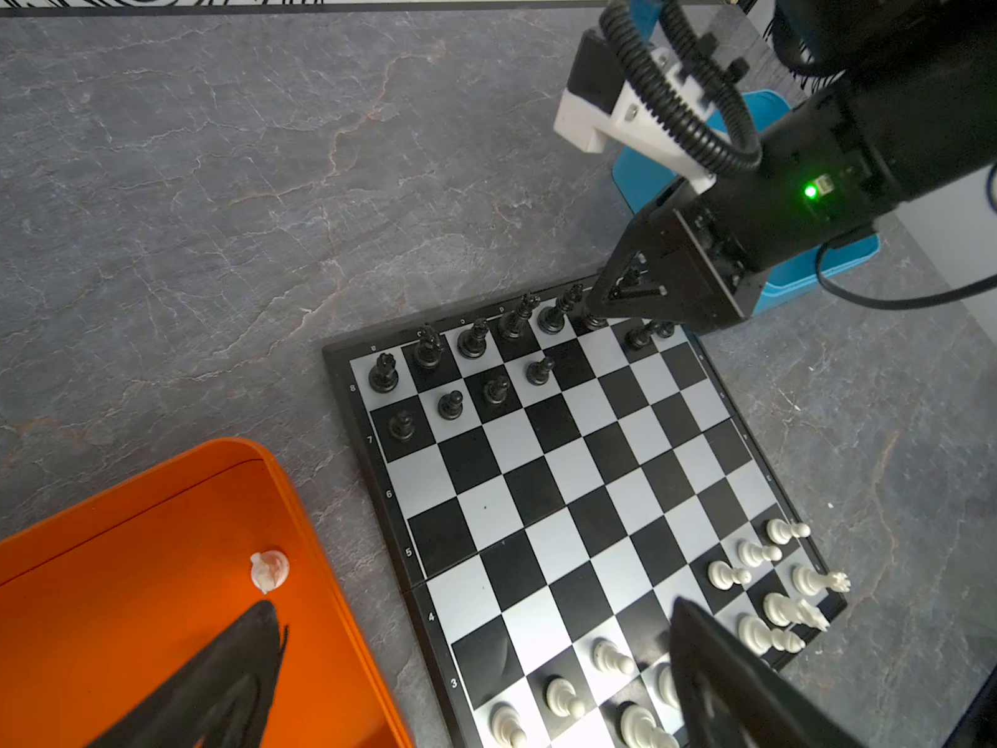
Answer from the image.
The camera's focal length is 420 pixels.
> is the robot hand on the right or left of the orange tray at (x=30, y=642) in this shot?
Right.
> Horizontally in the photo, is the path from the orange tray at (x=30, y=642) to the board at (x=562, y=507) to the right or to the left?
Right.
> In the camera image, is the board at (x=562, y=507) up or down from the orange tray at (x=30, y=642)?
Up.
